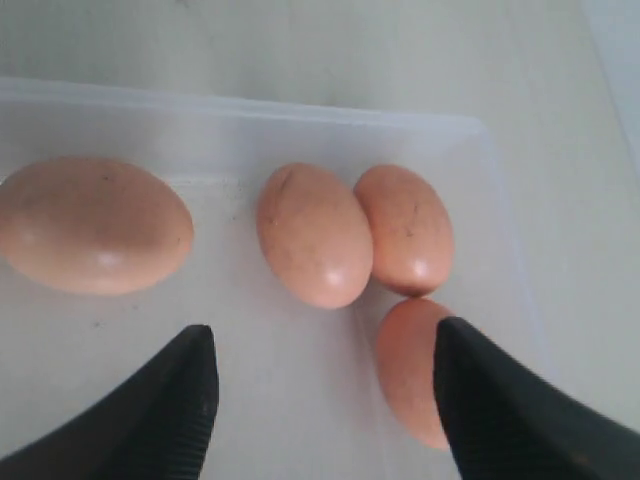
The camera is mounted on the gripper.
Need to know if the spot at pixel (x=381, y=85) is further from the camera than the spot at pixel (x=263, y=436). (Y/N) Y
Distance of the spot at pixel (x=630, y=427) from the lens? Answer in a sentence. From where the picture was taken, the spot at pixel (x=630, y=427) is about 30.4 cm away.
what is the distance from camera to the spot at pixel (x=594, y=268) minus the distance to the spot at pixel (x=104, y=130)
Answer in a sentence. Along the optical axis, the spot at pixel (x=594, y=268) is offset behind the spot at pixel (x=104, y=130) by 13.8 cm.
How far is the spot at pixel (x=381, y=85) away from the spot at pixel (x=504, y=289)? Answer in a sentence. The straight-line distance between the spot at pixel (x=381, y=85) and the spot at pixel (x=504, y=289) is 13.4 cm.
